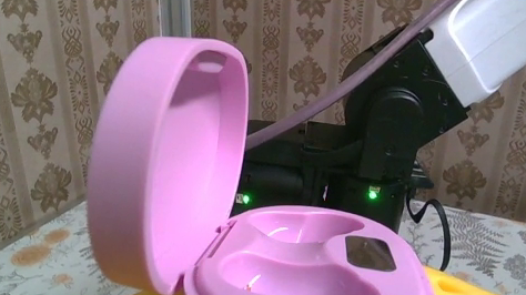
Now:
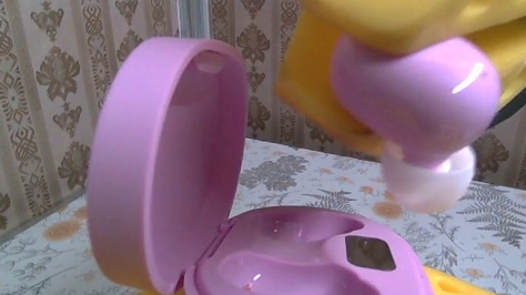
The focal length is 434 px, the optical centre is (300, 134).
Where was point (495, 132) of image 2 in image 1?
[472, 159]
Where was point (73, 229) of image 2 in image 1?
[43, 253]
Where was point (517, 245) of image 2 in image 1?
[491, 275]
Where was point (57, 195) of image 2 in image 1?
[29, 218]
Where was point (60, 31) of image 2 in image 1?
[38, 53]
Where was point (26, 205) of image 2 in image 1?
out of view
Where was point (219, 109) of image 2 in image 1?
moved
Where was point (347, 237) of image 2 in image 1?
on the gripper
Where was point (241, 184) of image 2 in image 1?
hidden
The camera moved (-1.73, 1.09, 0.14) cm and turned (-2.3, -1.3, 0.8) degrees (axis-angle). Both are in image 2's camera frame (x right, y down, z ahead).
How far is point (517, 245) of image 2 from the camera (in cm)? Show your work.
In image 1: (491, 275)
Lens distortion: small
Corrected for the turn = (491, 275) rotated by (2.3, 1.3, -0.8) degrees = (502, 255)
Disparity in x = 502 - 517 = -15 px
Pixels from centre = 502 - 300 = 202 px
Depth = (focal length · move right - pixels from centre · move ahead) / disparity = (434 · (-1.73) - 202 · 0.14) / (-15) = (-750.82 - 28.28) / (-15) = -779.1 / (-15) = 51.9 cm
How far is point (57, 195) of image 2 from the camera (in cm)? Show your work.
In image 1: (29, 218)
Lens distortion: small
Corrected for the turn = (29, 218) rotated by (2.3, 1.3, -0.8) degrees = (45, 203)
Disparity in x = 45 - 57 = -12 px
Pixels from centre = 45 - 300 = -255 px
Depth = (focal length · move right - pixels from centre · move ahead) / disparity = (434 · (-1.73) - (-255) · 0.14) / (-12) = (-750.82 - (-35.7)) / (-12) = -715.12 / (-12) = 59.6 cm
